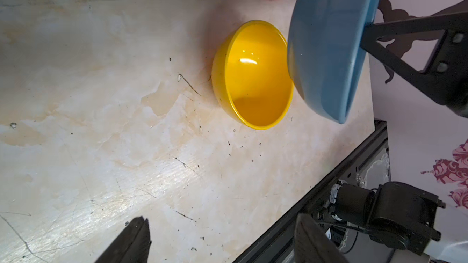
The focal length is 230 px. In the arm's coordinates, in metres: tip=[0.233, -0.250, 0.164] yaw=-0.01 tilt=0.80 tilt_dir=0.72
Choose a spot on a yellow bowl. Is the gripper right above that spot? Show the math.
Yellow bowl: pixel (251, 81)
Spot straight below the gripper: (114, 162)
Offset right in the image ≈ 0.164 m
Offset up in the image ≈ 0.077 m
Image right, in the arm's axes = (cos(yaw), sin(yaw)) = (cos(-0.01), sin(-0.01)) = (1.000, -0.010)
Image up, in the arm's axes = (-sin(yaw), cos(yaw)) = (0.010, 1.000)
Move = offset right × image right + offset up × image up = 0.164 × (1.000, -0.010) + 0.077 × (0.010, 1.000) = (0.165, 0.075) m
Goal = tip + move = (0.233, -0.250) + (0.165, 0.075) = (0.398, -0.175) m
Distance to move = √(0.165² + 0.075²) = 0.181 m
Lined up (within 0.02 m)? 0.181 ≥ 0.02, so no
